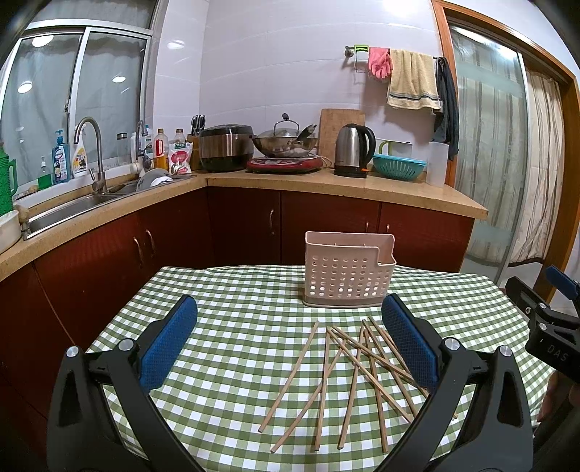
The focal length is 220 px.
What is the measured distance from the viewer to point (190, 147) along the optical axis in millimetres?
1087

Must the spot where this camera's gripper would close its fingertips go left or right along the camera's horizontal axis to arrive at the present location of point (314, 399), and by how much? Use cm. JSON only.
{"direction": "right", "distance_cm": 3.4}

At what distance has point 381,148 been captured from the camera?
0.950 m

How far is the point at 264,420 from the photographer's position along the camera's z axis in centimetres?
21.7

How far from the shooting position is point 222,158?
0.993 m

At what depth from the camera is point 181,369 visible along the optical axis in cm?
28.1

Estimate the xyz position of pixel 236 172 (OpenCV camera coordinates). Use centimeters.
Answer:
(-25.9, -29.6, 102.1)

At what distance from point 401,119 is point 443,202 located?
27.01 inches

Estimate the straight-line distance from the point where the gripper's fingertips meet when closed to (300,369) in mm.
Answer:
252

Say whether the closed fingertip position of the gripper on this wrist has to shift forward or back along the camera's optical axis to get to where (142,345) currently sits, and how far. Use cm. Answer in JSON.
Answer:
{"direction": "back", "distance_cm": 6.3}

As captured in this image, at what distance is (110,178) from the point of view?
2.920 ft

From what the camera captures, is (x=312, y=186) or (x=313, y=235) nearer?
(x=313, y=235)

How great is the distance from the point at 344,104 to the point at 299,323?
46.82 inches

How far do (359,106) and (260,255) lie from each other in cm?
98.1

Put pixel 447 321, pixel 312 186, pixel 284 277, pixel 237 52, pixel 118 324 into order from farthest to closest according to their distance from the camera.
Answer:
pixel 237 52 > pixel 312 186 > pixel 284 277 > pixel 447 321 > pixel 118 324

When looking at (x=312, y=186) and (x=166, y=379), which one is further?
(x=312, y=186)

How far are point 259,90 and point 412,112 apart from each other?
96.0 cm

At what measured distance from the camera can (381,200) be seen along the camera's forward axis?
0.688m

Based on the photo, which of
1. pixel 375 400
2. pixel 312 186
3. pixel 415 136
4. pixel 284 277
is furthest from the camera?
pixel 415 136

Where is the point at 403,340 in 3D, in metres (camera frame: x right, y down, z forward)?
(0.053, 0.049, 0.086)

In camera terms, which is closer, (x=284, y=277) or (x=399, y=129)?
(x=284, y=277)

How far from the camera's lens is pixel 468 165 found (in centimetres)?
113.5

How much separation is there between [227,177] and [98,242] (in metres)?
0.574

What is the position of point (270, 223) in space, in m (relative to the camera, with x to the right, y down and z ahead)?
(-0.080, -0.042, 0.891)

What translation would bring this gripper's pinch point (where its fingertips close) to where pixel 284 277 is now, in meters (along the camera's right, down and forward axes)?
(-0.014, 0.073, 0.426)

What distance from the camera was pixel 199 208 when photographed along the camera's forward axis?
91.8 cm

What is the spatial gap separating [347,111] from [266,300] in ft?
3.634
